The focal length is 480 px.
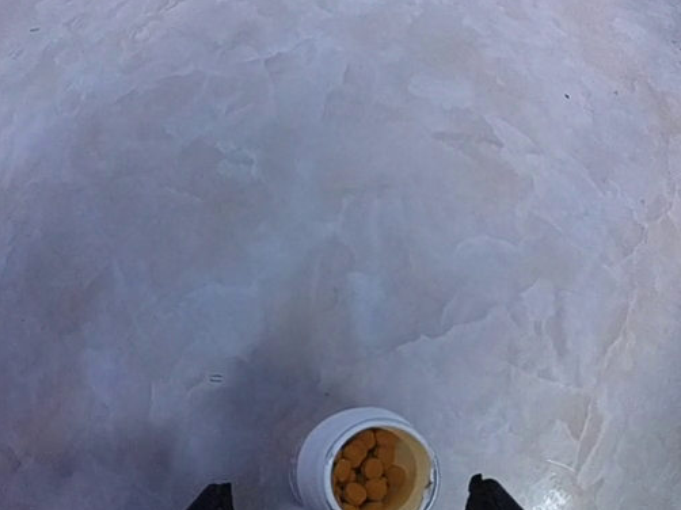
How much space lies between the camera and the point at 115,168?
15.0 centimetres

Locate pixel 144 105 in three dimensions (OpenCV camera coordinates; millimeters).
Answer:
(-71, -55, 160)

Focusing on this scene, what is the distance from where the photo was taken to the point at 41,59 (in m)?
0.166

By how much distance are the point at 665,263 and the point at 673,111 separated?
83 millimetres

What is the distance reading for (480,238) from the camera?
0.494 ft

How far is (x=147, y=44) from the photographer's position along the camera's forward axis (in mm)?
170

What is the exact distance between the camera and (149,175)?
0.150 metres

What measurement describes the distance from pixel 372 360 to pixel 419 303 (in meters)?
0.022

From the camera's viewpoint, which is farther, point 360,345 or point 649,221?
point 649,221

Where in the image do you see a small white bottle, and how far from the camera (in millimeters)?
[365,474], 84 millimeters

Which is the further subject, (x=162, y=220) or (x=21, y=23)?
(x=21, y=23)

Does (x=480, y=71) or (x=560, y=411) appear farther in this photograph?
(x=480, y=71)

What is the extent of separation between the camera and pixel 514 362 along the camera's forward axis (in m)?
0.137

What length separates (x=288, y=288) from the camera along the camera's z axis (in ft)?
0.461

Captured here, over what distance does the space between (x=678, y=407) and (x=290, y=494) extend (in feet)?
0.444

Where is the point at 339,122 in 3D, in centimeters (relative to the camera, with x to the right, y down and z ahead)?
(0.0, -4.6, 16.2)

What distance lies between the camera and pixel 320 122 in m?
0.161

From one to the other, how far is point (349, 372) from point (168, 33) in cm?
14.8
